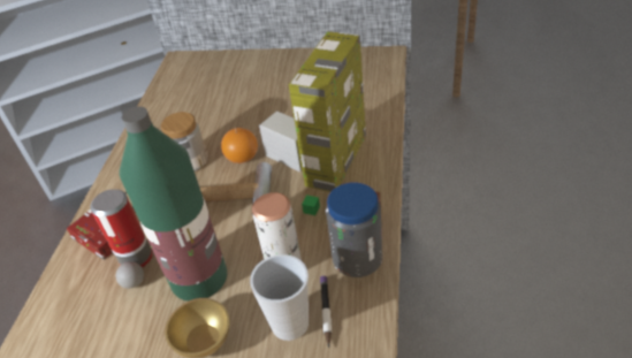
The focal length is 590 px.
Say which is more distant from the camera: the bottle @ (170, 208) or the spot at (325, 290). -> The spot at (325, 290) is farther.
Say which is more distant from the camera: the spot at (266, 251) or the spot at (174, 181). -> The spot at (266, 251) is farther.
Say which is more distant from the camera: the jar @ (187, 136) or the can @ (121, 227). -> The jar is farther.
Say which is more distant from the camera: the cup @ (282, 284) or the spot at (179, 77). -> The spot at (179, 77) is farther.
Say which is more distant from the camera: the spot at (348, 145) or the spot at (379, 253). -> The spot at (348, 145) is farther.
